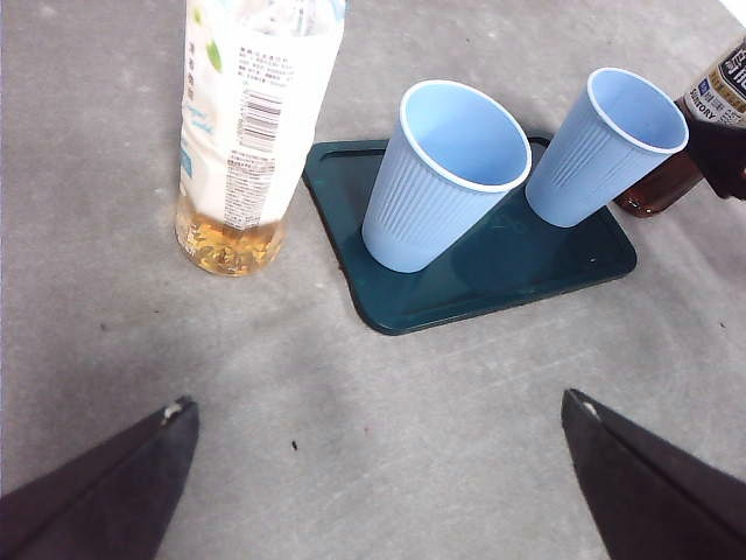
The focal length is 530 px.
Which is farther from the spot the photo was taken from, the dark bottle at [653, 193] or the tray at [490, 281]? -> The dark bottle is farther.
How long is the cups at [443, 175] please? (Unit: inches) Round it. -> Somewhere around 5in.
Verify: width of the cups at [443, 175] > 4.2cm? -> Yes.
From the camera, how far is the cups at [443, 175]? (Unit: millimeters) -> Its depth is about 282mm.
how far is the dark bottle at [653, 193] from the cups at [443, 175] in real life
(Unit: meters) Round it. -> About 0.30m apart.
